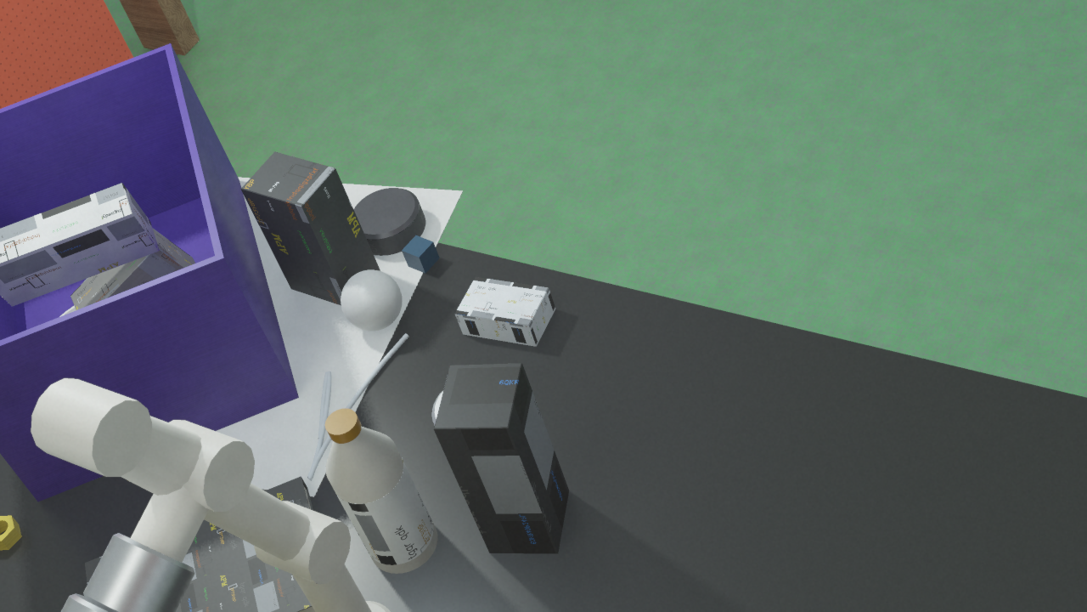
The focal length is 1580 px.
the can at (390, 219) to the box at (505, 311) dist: 0.2m
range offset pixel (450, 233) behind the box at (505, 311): 1.4m
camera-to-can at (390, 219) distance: 1.8m
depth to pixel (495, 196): 3.2m
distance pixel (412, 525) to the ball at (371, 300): 0.3m
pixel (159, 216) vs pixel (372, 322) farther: pixel (159, 216)
